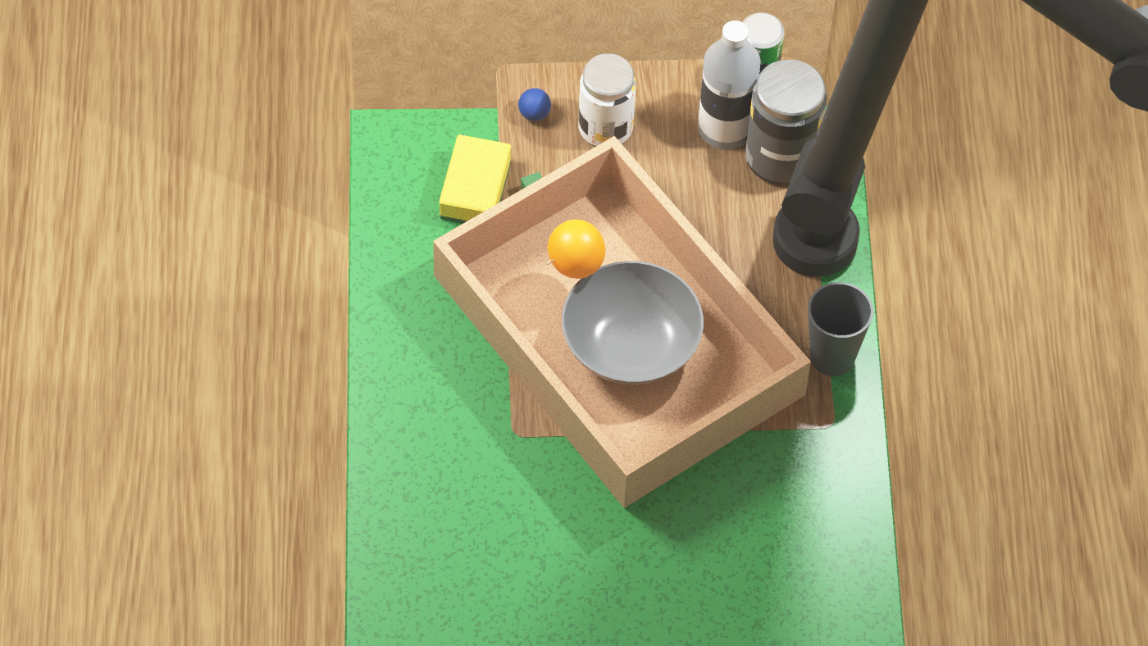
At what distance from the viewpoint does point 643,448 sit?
3902mm

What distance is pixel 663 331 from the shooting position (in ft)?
13.053

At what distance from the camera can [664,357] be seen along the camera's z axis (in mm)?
3960

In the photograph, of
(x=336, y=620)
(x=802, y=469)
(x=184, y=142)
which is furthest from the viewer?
(x=184, y=142)

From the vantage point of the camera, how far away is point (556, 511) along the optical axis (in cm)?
386.0

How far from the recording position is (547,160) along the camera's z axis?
13.489ft

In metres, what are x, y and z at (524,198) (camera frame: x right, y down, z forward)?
(-0.058, -0.145, 3.992)

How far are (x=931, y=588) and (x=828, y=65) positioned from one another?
2.926 ft

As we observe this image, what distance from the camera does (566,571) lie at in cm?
382.0

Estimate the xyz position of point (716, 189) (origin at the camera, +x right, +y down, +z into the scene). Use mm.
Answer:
(171, -160, 4095)

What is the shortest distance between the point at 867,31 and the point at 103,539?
1.557 meters

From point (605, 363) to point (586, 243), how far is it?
0.475 feet

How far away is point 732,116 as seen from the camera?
4066 millimetres

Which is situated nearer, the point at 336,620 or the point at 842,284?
the point at 842,284

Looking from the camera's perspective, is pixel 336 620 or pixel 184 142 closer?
pixel 336 620

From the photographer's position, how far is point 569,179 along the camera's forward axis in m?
4.025

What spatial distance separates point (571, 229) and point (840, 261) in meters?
0.330
